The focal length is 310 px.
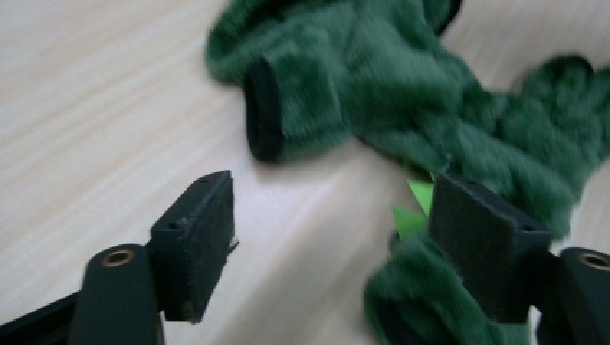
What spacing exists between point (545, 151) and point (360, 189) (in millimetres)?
95

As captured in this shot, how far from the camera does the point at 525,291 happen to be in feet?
0.223

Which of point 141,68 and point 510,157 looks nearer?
point 510,157

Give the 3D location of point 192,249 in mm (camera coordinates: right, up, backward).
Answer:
(-24, -16, -67)

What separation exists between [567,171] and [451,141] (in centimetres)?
6.2

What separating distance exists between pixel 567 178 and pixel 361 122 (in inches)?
4.17

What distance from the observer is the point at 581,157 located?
16.2 cm

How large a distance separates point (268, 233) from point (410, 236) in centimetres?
7.0

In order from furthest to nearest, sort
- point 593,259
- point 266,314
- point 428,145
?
point 428,145 > point 266,314 > point 593,259

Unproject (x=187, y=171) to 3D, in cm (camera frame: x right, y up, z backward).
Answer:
(-6.3, 0.1, -16.7)

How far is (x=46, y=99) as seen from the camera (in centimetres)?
18.1

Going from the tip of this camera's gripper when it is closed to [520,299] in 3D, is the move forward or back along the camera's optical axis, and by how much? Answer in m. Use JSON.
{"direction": "back", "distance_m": 0.045}

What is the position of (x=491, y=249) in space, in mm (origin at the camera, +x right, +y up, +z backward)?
(43, -18, -72)

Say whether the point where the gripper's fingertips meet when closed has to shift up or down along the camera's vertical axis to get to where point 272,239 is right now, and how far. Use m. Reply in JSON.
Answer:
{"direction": "down", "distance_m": 0.025}

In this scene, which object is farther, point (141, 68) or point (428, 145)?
point (141, 68)

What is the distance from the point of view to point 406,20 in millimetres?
176

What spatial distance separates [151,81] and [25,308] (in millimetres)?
133

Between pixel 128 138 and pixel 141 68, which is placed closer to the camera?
pixel 128 138

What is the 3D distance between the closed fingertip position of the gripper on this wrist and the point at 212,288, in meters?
0.053

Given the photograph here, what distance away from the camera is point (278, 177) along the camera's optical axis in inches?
6.70

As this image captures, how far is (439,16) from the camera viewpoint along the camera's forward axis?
192 mm

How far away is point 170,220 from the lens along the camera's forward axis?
7.0cm

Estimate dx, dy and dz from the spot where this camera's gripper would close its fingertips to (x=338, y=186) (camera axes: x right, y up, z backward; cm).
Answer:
(0.9, 0.0, -5.8)

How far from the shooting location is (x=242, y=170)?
0.170m

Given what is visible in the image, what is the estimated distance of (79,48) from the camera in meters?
0.202

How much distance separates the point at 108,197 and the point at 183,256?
0.116 meters

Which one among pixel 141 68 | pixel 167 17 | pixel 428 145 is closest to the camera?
pixel 428 145
